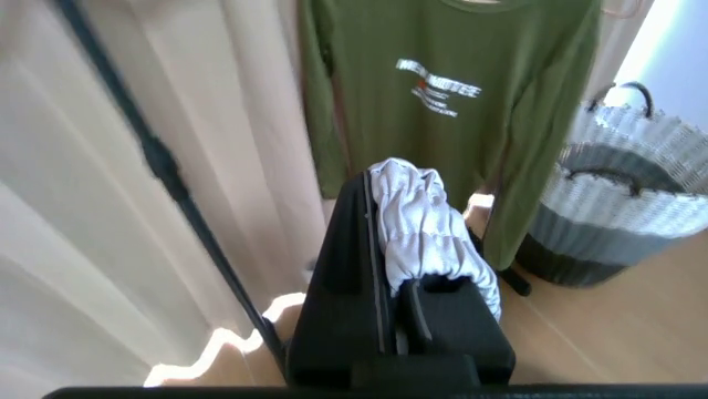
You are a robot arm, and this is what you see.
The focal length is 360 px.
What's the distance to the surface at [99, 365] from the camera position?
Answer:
916 millimeters.
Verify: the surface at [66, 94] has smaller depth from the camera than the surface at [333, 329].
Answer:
No.
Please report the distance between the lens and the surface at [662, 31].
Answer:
1304 millimeters.
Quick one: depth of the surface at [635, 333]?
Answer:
1073 millimeters.
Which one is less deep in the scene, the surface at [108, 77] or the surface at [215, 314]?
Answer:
The surface at [108, 77].
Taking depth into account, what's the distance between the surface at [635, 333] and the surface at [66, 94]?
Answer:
1482 millimeters.
